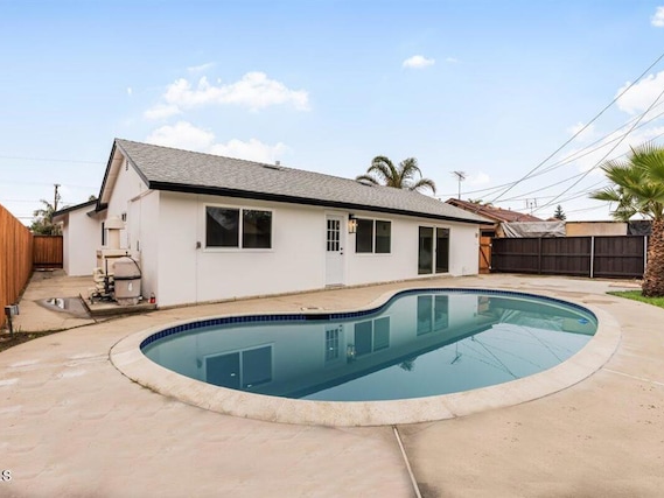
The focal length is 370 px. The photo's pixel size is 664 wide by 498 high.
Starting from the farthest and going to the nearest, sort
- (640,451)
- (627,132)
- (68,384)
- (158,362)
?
1. (627,132)
2. (158,362)
3. (68,384)
4. (640,451)

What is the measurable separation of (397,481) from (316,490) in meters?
0.49

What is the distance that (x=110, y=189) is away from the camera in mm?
13902

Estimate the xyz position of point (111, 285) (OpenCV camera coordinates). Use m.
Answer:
(-5.24, 0.86, 8.94)

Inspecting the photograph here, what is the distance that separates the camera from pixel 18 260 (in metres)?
10.4

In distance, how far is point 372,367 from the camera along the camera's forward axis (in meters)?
5.29

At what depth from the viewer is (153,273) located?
852 centimetres

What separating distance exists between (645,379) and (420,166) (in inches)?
935

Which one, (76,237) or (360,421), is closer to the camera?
(360,421)

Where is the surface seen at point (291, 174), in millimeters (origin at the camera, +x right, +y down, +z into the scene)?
(-1465, -2699, 13530)

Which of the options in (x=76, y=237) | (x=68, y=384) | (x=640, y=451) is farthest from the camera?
(x=76, y=237)

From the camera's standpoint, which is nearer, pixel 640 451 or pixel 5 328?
pixel 640 451

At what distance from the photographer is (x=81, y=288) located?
11839 mm

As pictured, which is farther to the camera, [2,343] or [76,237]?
[76,237]

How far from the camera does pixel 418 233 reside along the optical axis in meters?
15.0

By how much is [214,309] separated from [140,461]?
5885 mm

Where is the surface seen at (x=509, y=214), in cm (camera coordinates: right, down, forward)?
(1348, -267, 2838)

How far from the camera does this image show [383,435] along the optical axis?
2.83m

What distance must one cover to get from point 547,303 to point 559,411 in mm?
8218

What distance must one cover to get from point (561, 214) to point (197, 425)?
69.2 m

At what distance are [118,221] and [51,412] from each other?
24.8ft

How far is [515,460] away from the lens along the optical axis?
2494mm

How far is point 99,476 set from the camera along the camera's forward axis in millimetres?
2317
